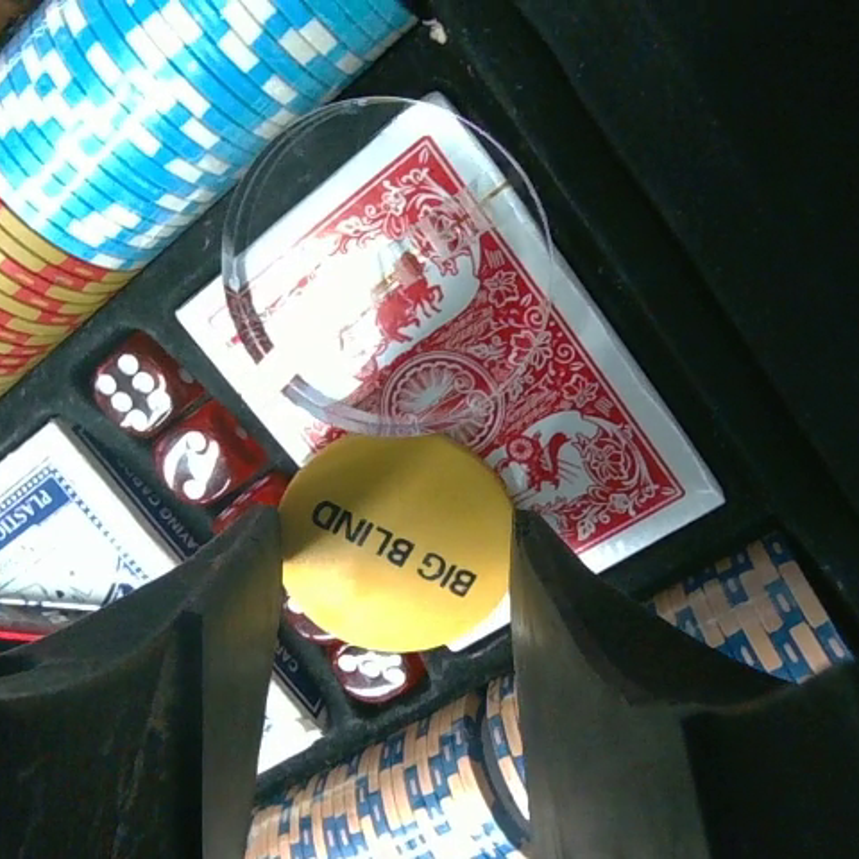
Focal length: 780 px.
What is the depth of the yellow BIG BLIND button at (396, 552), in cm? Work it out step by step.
Physical size ~ 4.3 cm
Endpoints: (396, 437), (396, 652)
Size in the image = 652 - 437 = 215 px
Distance = focal length * physical size / size in the image = 780 * 4.3 / 215 = 15.6 cm
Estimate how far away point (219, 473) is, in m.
0.161
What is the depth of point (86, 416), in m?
0.162
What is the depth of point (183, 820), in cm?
8.8
